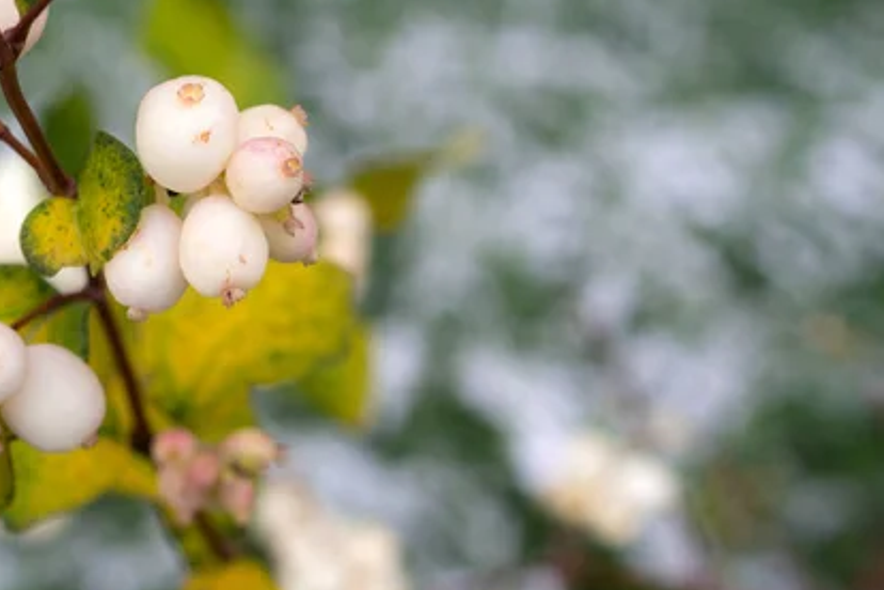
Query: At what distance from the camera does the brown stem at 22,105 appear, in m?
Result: Depth: 0.193 m.
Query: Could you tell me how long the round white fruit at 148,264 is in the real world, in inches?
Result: I'd say 0.5 in.
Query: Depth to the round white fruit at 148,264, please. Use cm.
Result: The depth is 19.1 cm.
